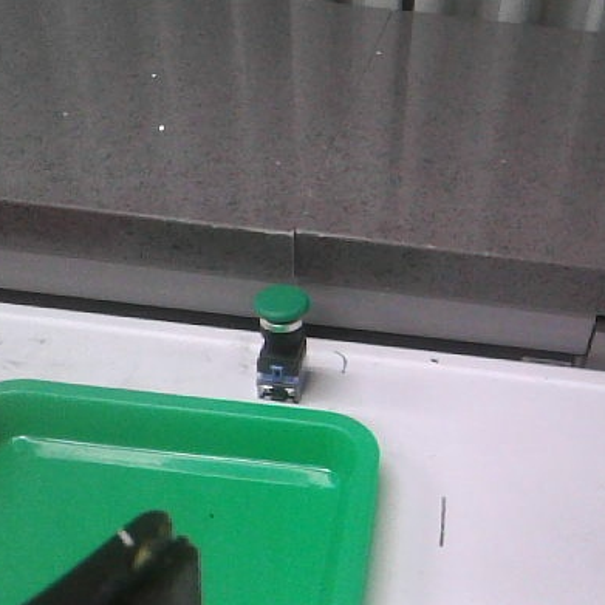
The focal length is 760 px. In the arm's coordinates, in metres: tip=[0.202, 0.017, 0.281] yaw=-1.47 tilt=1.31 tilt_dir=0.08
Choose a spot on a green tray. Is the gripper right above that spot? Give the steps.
Green tray: pixel (33, 469)
Going straight down, the gripper lands: below the image
Offset right in the image ≈ -0.214 m
Offset up in the image ≈ 0.263 m
Image right, in the arm's axes = (cos(yaw), sin(yaw)) = (cos(-1.47), sin(-1.47)) = (0.101, -0.995)
Image up, in the arm's axes = (-sin(yaw), cos(yaw)) = (0.995, 0.101)
Move = offset right × image right + offset up × image up = -0.214 × (0.101, -0.995) + 0.263 × (0.995, 0.101) = (0.240, 0.239) m
New position = tip + move = (0.202, 0.017) + (0.240, 0.239) = (0.442, 0.256) m
Distance to move = √(0.240² + 0.239²) = 0.339 m
Lined up (within 0.02 m)? 0.339 ≥ 0.02, so no
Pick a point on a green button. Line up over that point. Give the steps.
Green button: pixel (280, 304)
Going straight down, the gripper lands: below the image
Offset right in the image ≈ -0.072 m
Offset up in the image ≈ 0.352 m
Image right, in the arm's axes = (cos(yaw), sin(yaw)) = (cos(-1.47), sin(-1.47)) = (0.101, -0.995)
Image up, in the arm's axes = (-sin(yaw), cos(yaw)) = (0.995, 0.101)
Move = offset right × image right + offset up × image up = -0.072 × (0.101, -0.995) + 0.352 × (0.995, 0.101) = (0.343, 0.107) m
New position = tip + move = (0.202, 0.017) + (0.343, 0.107) = (0.545, 0.124) m
Distance to move = √(0.343² + 0.107²) = 0.359 m
Already lined up (within 0.02 m)? 0.359 ≥ 0.02, so no
